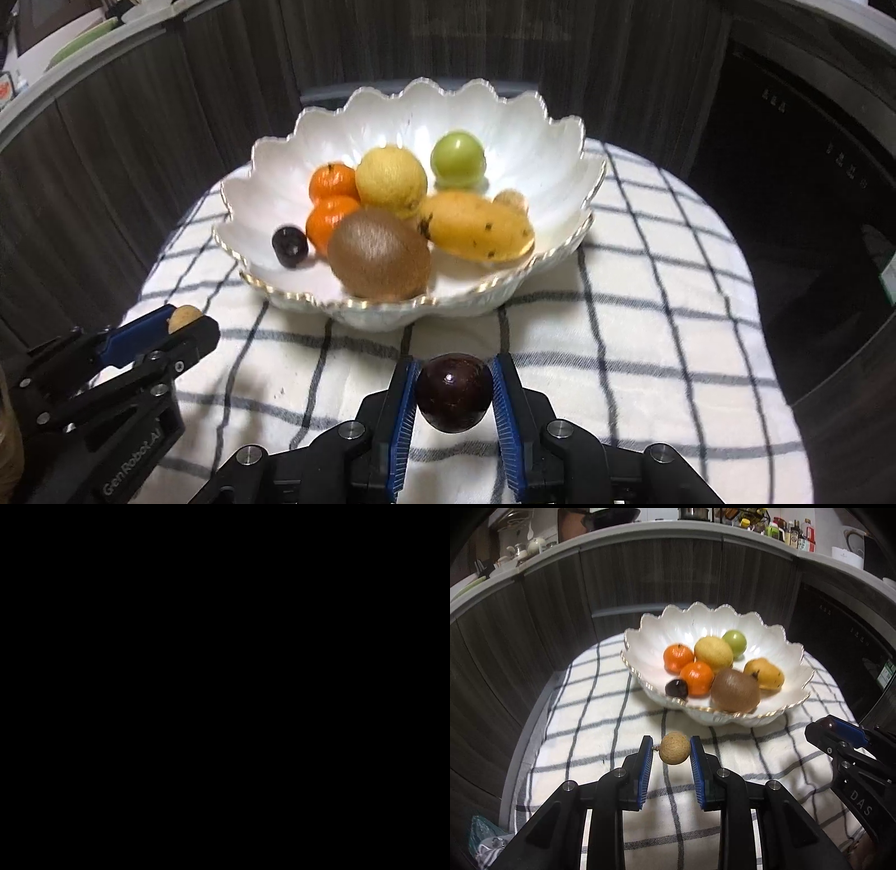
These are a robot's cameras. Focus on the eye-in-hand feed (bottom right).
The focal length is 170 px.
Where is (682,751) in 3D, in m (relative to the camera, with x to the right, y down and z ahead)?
(0.007, 0.037, 0.112)

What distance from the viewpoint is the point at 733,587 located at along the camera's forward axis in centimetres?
61.2

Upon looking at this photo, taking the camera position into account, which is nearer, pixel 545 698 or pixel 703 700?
pixel 703 700

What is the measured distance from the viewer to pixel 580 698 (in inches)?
9.58

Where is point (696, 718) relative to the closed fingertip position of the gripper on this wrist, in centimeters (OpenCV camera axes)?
(2.6, -1.3, 4.0)

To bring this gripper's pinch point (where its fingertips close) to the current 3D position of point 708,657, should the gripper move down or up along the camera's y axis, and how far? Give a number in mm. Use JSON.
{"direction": "up", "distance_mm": 90}

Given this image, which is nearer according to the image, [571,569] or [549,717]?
[549,717]

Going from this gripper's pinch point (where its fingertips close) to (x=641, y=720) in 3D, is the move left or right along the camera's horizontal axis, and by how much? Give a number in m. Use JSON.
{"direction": "left", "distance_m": 0.038}

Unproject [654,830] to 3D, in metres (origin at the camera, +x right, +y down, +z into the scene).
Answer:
(-0.016, 0.128, 0.127)

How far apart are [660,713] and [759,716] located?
0.127 metres

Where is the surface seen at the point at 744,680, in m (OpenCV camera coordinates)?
(0.086, -0.019, 0.187)

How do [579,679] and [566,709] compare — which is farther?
[579,679]

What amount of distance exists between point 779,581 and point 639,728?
2.850 feet

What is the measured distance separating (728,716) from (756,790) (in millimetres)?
85

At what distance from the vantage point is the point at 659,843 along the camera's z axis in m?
0.117

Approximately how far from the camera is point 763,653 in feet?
0.950

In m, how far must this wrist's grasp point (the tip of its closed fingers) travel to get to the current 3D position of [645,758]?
0.044

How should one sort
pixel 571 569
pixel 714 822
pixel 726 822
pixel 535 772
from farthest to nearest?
pixel 571 569 > pixel 535 772 > pixel 714 822 > pixel 726 822

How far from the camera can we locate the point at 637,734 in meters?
0.205

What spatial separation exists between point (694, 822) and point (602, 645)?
369mm

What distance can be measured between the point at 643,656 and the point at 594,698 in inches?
3.90

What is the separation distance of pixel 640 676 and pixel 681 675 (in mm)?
61

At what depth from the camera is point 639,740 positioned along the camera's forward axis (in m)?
0.197

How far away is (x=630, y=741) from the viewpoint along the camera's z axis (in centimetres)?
19.7

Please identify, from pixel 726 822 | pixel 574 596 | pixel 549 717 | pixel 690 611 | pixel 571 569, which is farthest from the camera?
pixel 574 596

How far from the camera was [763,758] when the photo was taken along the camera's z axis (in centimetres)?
17.6

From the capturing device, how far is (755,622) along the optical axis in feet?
0.975
